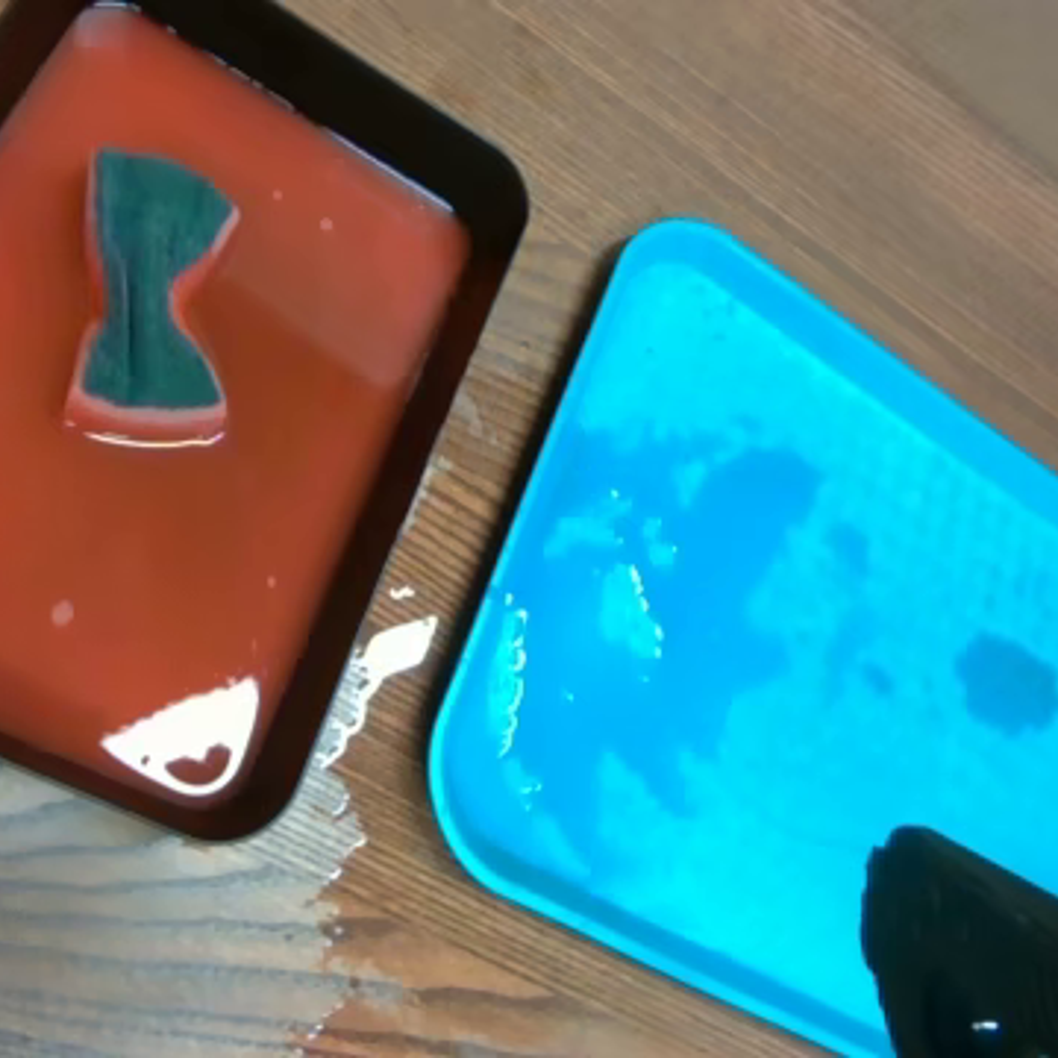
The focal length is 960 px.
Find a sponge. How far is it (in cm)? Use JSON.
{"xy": [145, 386], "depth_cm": 30.1}
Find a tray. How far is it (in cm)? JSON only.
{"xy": [830, 636], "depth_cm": 42.4}
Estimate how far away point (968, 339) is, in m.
0.51
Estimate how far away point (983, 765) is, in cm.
44.5
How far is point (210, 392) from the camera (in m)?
0.31
